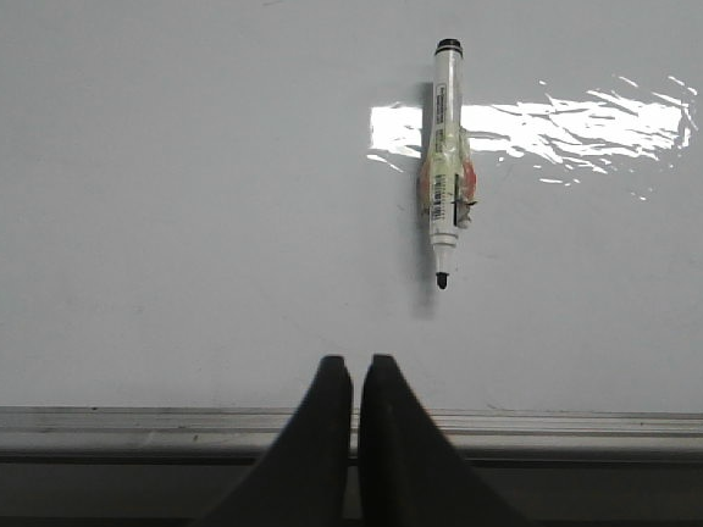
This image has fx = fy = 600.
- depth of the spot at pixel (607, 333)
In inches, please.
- Roughly 12.2 in.
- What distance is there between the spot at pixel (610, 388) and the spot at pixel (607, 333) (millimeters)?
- My estimate is 27 mm.
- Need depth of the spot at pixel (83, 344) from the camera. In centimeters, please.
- Looks like 29.5 cm.
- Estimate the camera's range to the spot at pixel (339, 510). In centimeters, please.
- Around 6.9 cm.
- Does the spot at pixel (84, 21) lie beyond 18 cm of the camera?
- Yes
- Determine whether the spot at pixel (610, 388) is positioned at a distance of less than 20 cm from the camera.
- No
